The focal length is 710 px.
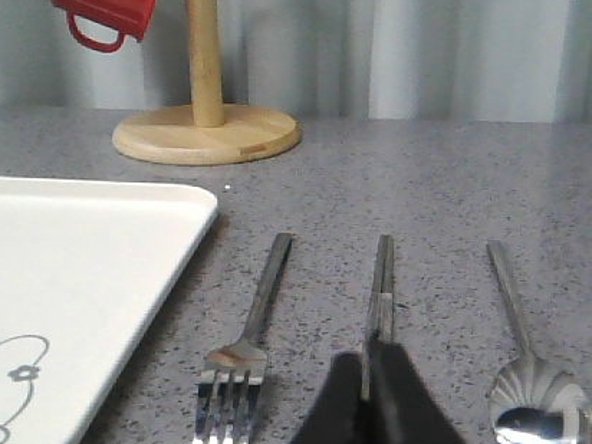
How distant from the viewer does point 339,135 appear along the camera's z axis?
603 millimetres

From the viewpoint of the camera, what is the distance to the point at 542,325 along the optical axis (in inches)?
12.65

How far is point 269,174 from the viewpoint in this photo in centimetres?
51.5

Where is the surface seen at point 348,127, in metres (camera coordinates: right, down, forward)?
(0.047, -0.085, 0.632)

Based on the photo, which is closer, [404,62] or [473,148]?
[473,148]

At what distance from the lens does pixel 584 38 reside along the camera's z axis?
24.15 inches

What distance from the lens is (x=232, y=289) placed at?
0.358m

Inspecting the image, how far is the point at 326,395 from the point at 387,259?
293mm

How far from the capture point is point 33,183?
0.465 meters

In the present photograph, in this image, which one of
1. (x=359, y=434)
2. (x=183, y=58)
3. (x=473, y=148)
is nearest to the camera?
(x=359, y=434)

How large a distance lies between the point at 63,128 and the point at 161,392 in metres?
0.393

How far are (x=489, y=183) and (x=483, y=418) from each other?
0.857ft

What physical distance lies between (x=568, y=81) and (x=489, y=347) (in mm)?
407

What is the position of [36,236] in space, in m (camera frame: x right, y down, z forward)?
(-0.144, 0.008, 0.413)

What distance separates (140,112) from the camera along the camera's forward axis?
26.39 inches

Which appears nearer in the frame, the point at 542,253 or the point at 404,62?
the point at 542,253

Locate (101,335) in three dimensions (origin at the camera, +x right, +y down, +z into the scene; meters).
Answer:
(-0.084, 0.049, 0.318)

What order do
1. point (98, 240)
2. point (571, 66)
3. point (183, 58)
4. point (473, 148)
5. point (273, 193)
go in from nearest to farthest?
point (98, 240), point (273, 193), point (473, 148), point (571, 66), point (183, 58)

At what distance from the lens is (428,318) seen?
328 millimetres

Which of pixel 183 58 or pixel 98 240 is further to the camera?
pixel 183 58

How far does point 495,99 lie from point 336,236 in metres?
0.309

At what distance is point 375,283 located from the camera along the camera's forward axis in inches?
14.17

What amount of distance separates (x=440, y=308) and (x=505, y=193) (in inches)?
6.68
